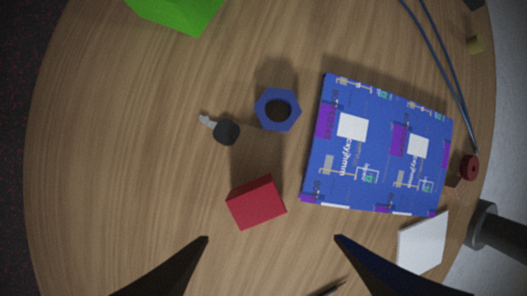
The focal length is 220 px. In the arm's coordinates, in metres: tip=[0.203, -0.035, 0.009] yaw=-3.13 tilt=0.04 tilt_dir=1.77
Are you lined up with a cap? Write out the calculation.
Cap: at (475, 43)
Going straight down, the gripper lands at: (268, 216)
Error right in the image ≈ 0.326 m
Error up in the image ≈ 0.220 m
Image right, in the arm's axes = (cos(yaw), sin(yaw)) = (cos(-3.13), sin(-3.13)) = (-1.000, -0.012)
Image up, in the arm's axes = (-sin(yaw), cos(yaw)) = (0.012, -1.000)
Move = error right × image right + error up × image up = 0.326 × (-1.000, -0.012) + 0.220 × (0.012, -1.000) = (-0.323, -0.224) m
Goal = tip + move = (0.203, -0.035) + (-0.323, -0.224) = (-0.120, -0.259) m
Distance to move = √((-0.323)² + (-0.224)²) = 0.393 m
Lined up (within 0.02 m)? 0.393 ≥ 0.02, so no
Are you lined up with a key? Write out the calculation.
Key: at (222, 130)
Going straight down, the gripper lands at: (268, 216)
Error right in the image ≈ -0.044 m
Error up in the image ≈ 0.074 m
Image right, in the arm's axes = (cos(yaw), sin(yaw)) = (cos(-3.13), sin(-3.13)) = (-1.000, -0.012)
Image up, in the arm's axes = (-sin(yaw), cos(yaw)) = (0.012, -1.000)
Move = error right × image right + error up × image up = -0.044 × (-1.000, -0.012) + 0.074 × (0.012, -1.000) = (0.045, -0.073) m
Goal = tip + move = (0.203, -0.035) + (0.045, -0.073) = (0.248, -0.108) m
Distance to move = √(0.045² + (-0.073)²) = 0.086 m
Lined up (within 0.02 m)? 0.086 ≥ 0.02, so no
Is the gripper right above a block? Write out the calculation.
Block: at (255, 202)
Going straight down, the gripper lands at: (268, 216)
Error right in the image ≈ -0.012 m
Error up in the image ≈ 0.012 m
Image right, in the arm's axes = (cos(yaw), sin(yaw)) = (cos(-3.13), sin(-3.13)) = (-1.000, -0.012)
Image up, in the arm's axes = (-sin(yaw), cos(yaw)) = (0.012, -1.000)
Move = error right × image right + error up × image up = -0.012 × (-1.000, -0.012) + 0.012 × (0.012, -1.000) = (0.012, -0.012) m
Goal = tip + move = (0.203, -0.035) + (0.012, -0.012) = (0.215, -0.047) m
Distance to move = √(0.012² + (-0.012)²) = 0.017 m
Lined up (within 0.02 m)? 0.017 < 0.02, so yes
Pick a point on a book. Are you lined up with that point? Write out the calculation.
Book: at (375, 151)
Going straight down, the gripper lands at: (268, 216)
Error right in the image ≈ 0.110 m
Error up in the image ≈ 0.053 m
Image right, in the arm's axes = (cos(yaw), sin(yaw)) = (cos(-3.13), sin(-3.13)) = (-1.000, -0.012)
Image up, in the arm's axes = (-sin(yaw), cos(yaw)) = (0.012, -1.000)
Move = error right × image right + error up × image up = 0.110 × (-1.000, -0.012) + 0.053 × (0.012, -1.000) = (-0.109, -0.054) m
Goal = tip + move = (0.203, -0.035) + (-0.109, -0.054) = (0.094, -0.089) m
Distance to move = √((-0.109)² + (-0.054)²) = 0.122 m
Lined up (within 0.02 m)? 0.122 ≥ 0.02, so no
